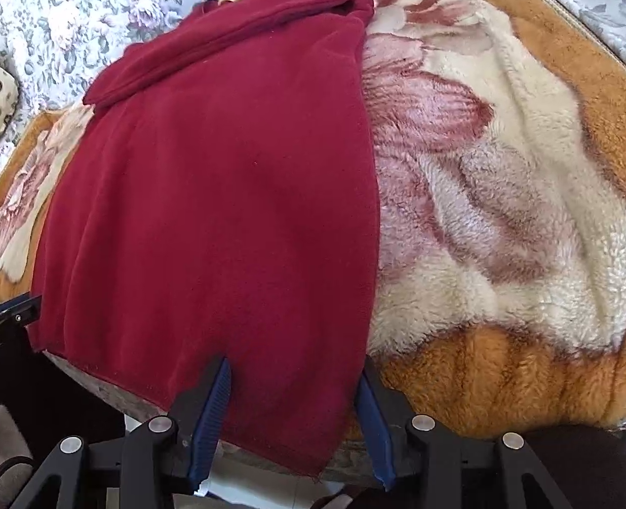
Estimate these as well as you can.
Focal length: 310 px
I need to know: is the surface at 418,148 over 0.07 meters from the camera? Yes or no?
Yes
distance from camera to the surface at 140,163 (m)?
0.207
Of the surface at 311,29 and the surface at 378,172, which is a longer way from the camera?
surface at 311,29
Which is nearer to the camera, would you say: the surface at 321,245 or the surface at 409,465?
surface at 409,465
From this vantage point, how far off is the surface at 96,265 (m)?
0.174
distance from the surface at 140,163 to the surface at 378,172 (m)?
0.179
